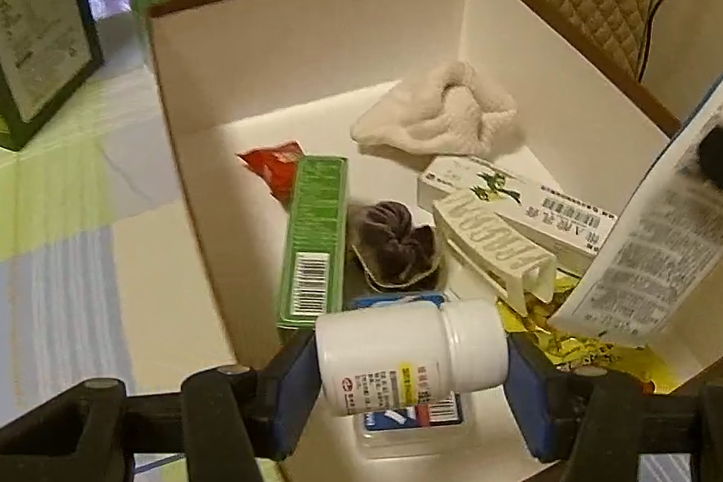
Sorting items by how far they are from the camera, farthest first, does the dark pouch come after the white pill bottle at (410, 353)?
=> No
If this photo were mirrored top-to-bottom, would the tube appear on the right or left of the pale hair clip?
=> Right
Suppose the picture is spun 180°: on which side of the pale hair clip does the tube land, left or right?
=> Left
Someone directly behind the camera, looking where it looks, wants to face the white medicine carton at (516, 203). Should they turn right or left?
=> Right
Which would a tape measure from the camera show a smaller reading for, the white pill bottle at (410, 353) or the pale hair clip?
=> The white pill bottle
